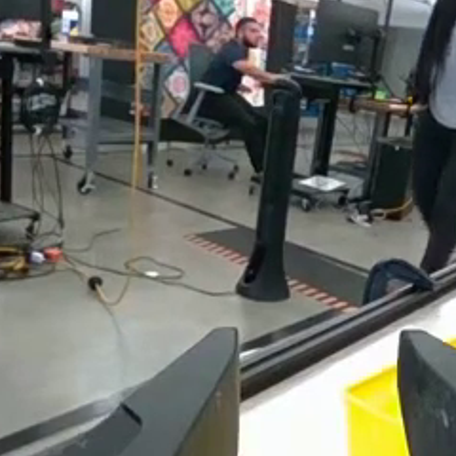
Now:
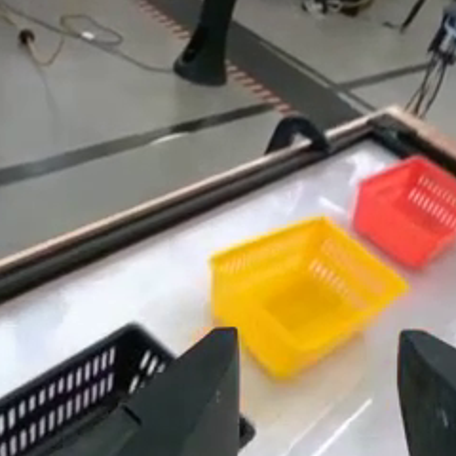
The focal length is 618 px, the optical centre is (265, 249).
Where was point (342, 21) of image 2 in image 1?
[389, 226]
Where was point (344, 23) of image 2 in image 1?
[391, 228]
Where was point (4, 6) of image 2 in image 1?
[73, 260]
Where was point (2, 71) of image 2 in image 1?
[73, 315]
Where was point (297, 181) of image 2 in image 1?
[410, 322]
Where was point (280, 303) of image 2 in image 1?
hidden
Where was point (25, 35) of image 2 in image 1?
[93, 281]
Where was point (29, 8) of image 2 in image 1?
[96, 259]
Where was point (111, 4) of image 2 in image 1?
[170, 245]
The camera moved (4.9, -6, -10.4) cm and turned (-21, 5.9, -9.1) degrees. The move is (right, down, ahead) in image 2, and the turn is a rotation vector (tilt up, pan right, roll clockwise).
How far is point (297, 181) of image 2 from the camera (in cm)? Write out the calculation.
In image 1: (410, 322)
Lens distortion: small
Without the rotation = (410, 322) rotated by (21, -5.9, 9.1) degrees = (351, 111)
Shift in y = 111 - 181 = -70 px
Pixels from centre = 111 - 249 = -138 px
Depth = (focal length * move down - pixels from centre * move ahead) / shift = (618 * (-6) - (-138) * (-10.4)) / (-70) = (-3708 - 1435.2) / (-70) = -5143.2 / (-70) = 73.5 cm
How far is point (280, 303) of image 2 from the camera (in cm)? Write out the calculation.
In image 1: hidden, so can't triangulate
Estimated depth ≈ 55.3 cm
